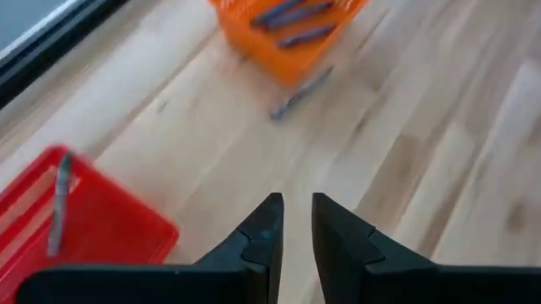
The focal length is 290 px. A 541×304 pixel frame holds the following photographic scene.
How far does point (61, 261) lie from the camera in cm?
23.5

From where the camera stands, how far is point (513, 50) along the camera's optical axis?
0.374 m

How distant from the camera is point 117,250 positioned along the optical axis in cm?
24.3

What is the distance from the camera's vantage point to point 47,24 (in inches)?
10.79

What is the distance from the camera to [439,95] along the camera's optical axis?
1.110ft

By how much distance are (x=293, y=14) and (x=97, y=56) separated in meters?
0.209

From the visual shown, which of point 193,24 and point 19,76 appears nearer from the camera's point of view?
point 19,76

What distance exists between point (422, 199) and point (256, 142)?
0.591ft

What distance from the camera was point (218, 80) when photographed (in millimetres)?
303

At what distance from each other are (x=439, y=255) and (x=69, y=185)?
34.4 centimetres

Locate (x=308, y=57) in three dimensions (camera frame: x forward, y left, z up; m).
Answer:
(0.323, -0.042, 0.104)

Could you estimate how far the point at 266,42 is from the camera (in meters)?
0.268

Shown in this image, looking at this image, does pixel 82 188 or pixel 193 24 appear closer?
pixel 82 188

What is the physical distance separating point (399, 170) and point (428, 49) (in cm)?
16.4

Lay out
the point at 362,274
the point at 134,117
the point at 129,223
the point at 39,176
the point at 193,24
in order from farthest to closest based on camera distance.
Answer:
the point at 193,24 → the point at 134,117 → the point at 129,223 → the point at 39,176 → the point at 362,274

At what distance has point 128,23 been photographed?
30.6cm

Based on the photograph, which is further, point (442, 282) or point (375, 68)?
point (375, 68)

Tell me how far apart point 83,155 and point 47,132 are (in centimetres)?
3.9

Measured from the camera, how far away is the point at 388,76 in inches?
13.21

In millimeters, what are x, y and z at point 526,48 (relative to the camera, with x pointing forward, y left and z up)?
(378, -333, 135)

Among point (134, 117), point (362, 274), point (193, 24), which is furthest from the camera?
point (193, 24)

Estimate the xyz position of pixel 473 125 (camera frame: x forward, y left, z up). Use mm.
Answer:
(333, -234, 31)

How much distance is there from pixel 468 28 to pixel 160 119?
1.290ft
